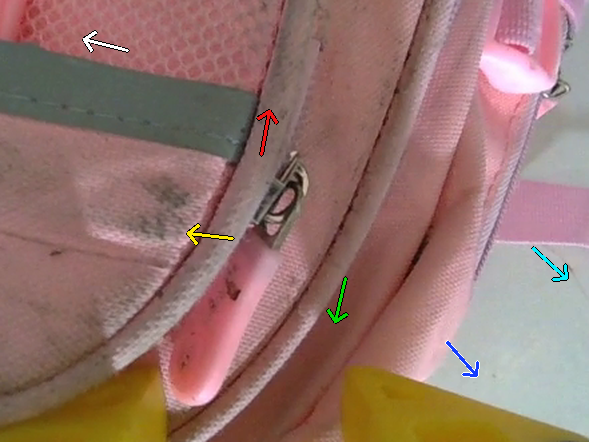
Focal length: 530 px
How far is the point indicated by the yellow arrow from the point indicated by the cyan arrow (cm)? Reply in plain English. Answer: Best guess: 18.6 centimetres.
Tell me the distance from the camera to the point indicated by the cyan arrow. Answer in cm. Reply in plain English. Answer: 21.3 centimetres from the camera.
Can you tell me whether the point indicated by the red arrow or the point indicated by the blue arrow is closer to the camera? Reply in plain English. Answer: The point indicated by the red arrow.
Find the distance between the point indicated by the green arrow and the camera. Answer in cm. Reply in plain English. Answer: It's 10.8 centimetres away.
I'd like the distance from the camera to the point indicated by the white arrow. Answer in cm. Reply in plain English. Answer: It's roughly 7.2 centimetres from the lens.
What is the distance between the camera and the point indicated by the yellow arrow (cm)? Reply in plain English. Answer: It's 7.3 centimetres away.
